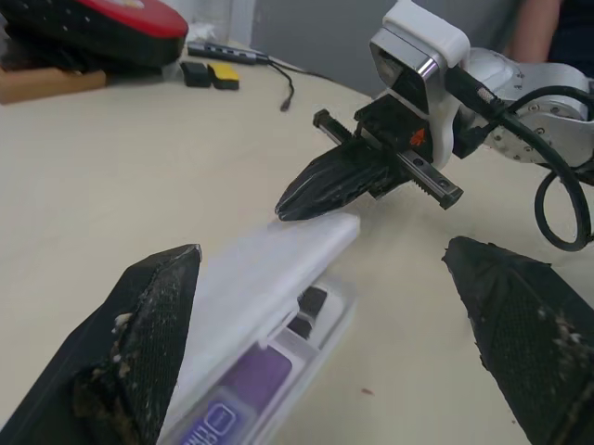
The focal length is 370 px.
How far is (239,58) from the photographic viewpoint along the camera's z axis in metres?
0.636

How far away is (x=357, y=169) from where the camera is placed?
22.4 centimetres

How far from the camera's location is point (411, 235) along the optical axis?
33.5cm

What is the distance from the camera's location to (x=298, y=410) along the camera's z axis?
19.7 centimetres

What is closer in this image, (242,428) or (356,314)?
(242,428)

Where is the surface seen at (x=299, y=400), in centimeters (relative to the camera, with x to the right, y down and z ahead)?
(0.2, 9.7, 20.1)

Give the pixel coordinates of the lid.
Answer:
[270, 279]

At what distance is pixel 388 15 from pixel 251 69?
49.8cm

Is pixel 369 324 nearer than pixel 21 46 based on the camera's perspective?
Yes

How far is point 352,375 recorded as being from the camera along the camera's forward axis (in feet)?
0.719

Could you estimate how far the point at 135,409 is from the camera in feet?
0.199

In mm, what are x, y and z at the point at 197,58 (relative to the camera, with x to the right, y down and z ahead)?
(-167, -283, 614)

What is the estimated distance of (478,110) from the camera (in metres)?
0.179

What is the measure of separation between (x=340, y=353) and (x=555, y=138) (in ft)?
0.666

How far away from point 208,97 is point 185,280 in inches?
18.48

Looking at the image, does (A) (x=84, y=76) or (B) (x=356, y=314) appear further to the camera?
(A) (x=84, y=76)

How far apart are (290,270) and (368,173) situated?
79mm

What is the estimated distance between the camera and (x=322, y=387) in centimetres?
21.0
